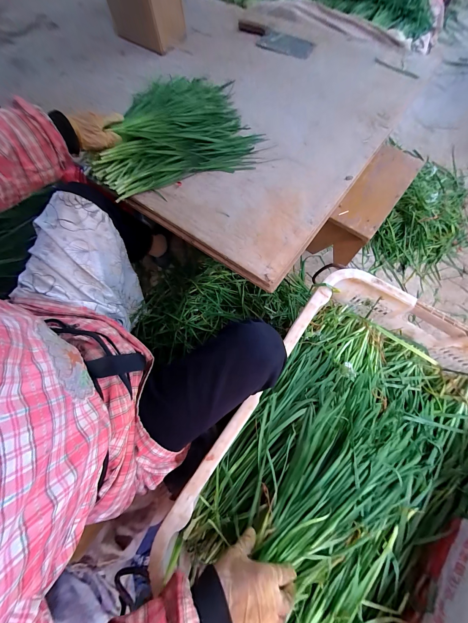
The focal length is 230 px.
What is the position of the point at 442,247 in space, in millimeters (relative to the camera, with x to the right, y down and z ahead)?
(809, -248, 889)

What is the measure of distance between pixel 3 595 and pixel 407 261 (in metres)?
1.163

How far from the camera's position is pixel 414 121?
3.607 feet

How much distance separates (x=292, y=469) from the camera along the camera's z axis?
0.411 m

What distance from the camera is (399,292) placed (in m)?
0.477

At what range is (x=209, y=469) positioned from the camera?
0.387 meters

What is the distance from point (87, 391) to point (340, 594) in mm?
505

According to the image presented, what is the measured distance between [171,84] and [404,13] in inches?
49.84

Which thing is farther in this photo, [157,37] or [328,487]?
[157,37]

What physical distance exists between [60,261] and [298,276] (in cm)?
73.5

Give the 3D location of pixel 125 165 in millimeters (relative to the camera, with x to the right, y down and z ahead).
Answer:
(-244, -327, 514)

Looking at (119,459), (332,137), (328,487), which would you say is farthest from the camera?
(332,137)

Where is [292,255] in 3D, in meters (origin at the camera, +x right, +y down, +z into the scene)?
(0.119, -0.114, 0.468)

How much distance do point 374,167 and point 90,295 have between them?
2.927ft

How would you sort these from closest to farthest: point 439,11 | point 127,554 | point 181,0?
point 127,554, point 181,0, point 439,11

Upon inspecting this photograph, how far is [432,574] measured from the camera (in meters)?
0.411

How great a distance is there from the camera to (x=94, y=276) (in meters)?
0.497

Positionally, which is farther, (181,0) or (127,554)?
(181,0)

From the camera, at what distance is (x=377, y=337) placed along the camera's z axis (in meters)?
0.525

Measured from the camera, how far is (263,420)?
467 millimetres

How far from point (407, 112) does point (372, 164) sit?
702mm

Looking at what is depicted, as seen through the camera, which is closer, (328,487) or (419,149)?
(328,487)

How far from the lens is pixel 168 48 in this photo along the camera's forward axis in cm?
77.5
